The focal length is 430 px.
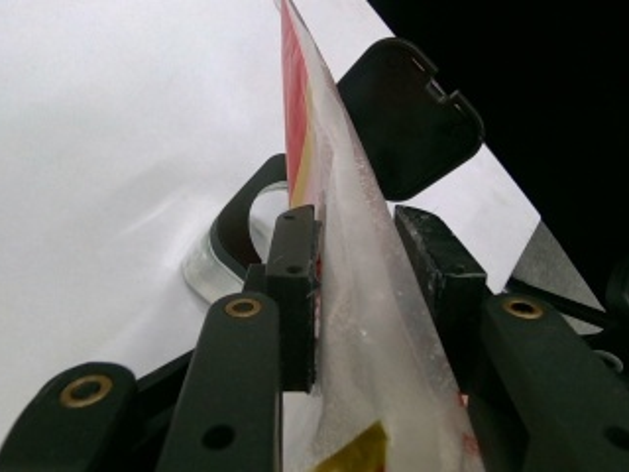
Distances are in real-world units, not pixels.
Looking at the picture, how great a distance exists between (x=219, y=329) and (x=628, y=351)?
43.3 centimetres

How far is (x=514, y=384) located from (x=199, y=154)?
0.901 feet

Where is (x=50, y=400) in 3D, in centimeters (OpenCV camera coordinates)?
(-3.6, 2.2, 5.7)

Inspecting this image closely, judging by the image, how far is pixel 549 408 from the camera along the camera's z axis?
55 mm

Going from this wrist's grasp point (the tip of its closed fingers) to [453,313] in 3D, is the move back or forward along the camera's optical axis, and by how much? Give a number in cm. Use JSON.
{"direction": "back", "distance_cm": 3.0}

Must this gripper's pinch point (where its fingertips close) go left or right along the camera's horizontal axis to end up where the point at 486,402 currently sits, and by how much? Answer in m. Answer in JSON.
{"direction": "right", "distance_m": 0.022}

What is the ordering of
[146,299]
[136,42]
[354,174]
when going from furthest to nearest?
[136,42] > [146,299] > [354,174]

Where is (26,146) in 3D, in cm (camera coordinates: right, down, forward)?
(-17.0, -5.3, 24.9)

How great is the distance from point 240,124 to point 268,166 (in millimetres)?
113

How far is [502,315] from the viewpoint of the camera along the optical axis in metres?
0.07

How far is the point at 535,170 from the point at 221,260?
39.89 inches

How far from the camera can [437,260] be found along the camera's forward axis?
8.5 centimetres

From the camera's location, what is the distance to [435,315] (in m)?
0.08

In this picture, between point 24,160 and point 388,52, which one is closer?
point 388,52

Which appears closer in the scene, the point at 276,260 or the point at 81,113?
the point at 276,260

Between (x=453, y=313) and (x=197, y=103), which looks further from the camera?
(x=197, y=103)

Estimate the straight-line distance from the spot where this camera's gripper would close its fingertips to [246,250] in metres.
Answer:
0.10

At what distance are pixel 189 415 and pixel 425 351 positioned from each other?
39 millimetres

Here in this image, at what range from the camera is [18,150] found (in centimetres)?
24.6

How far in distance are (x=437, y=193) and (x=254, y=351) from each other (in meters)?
0.37

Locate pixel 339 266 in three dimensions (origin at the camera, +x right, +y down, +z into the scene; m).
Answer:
(0.005, 0.006, 0.084)

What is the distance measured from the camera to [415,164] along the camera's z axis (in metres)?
0.22

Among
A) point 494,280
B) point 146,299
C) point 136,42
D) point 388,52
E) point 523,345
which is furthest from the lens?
point 494,280

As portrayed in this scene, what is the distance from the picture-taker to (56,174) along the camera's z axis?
0.25 m

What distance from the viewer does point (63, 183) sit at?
253 mm

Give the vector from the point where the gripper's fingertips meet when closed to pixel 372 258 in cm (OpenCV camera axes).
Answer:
(0.2, 0.2, -3.0)

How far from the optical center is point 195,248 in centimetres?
27.7
